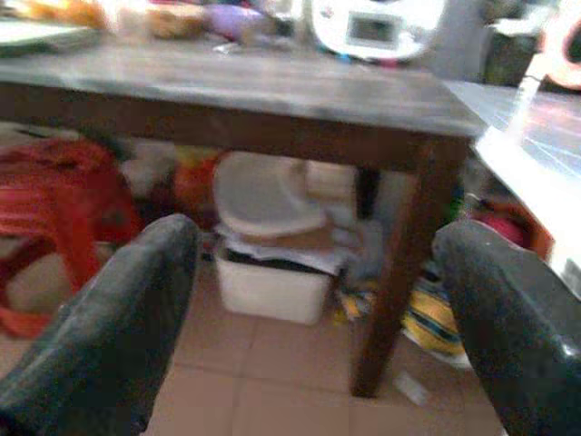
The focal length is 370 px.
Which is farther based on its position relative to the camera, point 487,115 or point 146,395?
point 487,115

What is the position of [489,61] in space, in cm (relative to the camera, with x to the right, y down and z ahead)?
(48.0, -36.2, 86.9)

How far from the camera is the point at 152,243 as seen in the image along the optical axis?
0.078 metres

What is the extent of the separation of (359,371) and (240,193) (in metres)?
0.539

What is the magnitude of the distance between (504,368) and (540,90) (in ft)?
2.700

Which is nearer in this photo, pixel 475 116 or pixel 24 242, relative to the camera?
pixel 475 116

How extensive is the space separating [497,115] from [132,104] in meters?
0.499

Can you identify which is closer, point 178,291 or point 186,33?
point 178,291

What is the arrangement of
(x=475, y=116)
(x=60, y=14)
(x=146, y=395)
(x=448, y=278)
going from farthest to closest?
(x=60, y=14)
(x=475, y=116)
(x=448, y=278)
(x=146, y=395)

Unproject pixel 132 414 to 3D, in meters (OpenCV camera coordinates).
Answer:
(-0.028, 0.037, 0.066)

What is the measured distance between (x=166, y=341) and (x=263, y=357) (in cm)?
89.1

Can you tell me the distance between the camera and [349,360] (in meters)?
0.915

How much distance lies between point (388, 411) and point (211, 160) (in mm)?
795

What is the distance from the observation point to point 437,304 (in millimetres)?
828

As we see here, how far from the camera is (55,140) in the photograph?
86.1 cm

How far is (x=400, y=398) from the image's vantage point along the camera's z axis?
851 millimetres

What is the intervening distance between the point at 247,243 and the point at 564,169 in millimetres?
658

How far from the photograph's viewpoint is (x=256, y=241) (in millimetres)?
889

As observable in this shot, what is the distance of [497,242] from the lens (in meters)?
0.081

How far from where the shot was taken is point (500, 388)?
0.236ft

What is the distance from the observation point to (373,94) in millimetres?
540

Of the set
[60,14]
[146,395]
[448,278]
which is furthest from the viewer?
[60,14]

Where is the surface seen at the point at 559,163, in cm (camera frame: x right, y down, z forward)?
(27.1, -4.9, 36.4)
